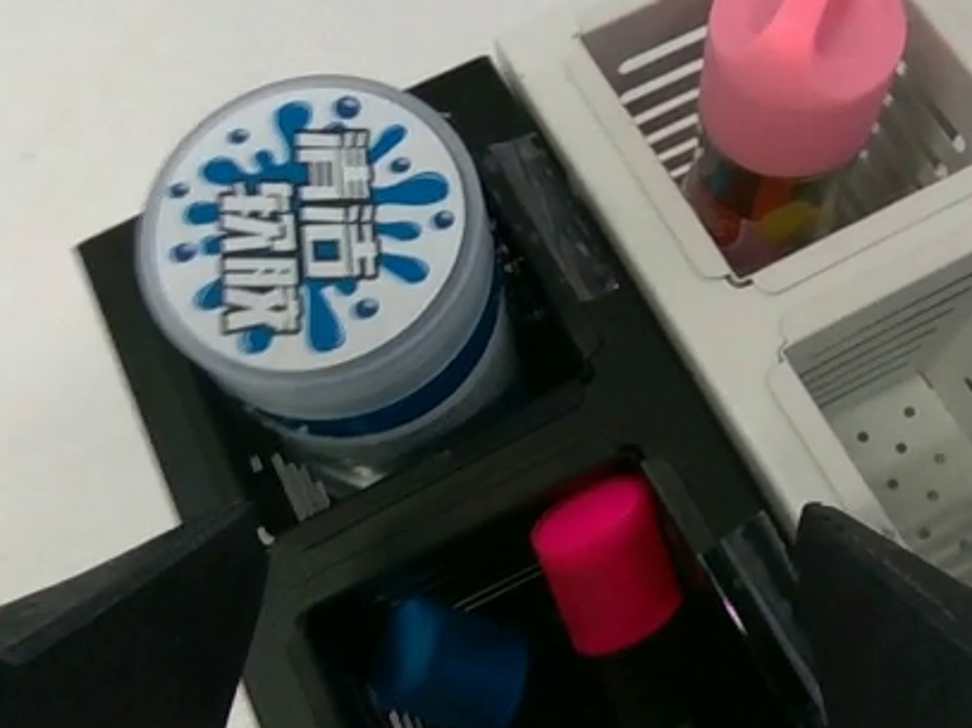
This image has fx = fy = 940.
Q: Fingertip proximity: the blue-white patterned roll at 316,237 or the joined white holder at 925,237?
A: The blue-white patterned roll.
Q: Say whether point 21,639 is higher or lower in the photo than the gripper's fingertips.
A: Lower.
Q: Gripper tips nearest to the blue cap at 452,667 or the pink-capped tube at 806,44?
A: The blue cap.
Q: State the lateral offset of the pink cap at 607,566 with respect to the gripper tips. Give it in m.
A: 0.015 m right.
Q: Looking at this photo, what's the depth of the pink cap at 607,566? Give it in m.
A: ~0.190 m.
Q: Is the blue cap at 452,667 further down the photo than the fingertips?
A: Yes.
